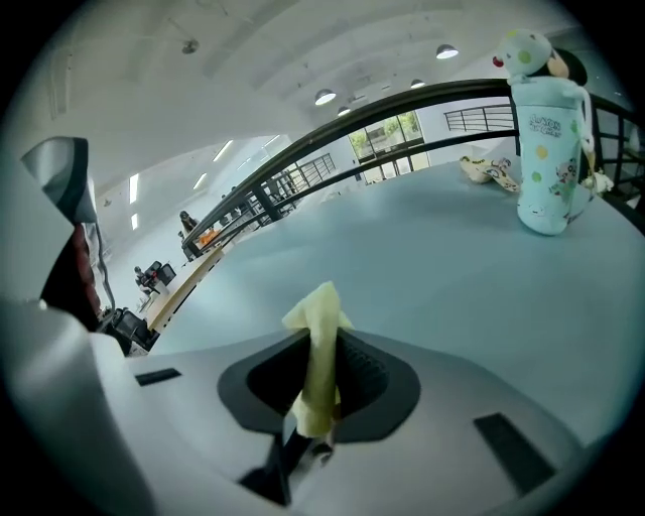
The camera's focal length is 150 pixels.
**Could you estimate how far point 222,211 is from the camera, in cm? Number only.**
98.5

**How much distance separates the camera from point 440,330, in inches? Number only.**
3.7

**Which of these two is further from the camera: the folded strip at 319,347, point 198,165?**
point 198,165

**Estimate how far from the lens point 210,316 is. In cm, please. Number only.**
26.4

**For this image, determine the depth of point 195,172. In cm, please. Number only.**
399.9

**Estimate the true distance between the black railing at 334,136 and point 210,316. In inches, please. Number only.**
29.7

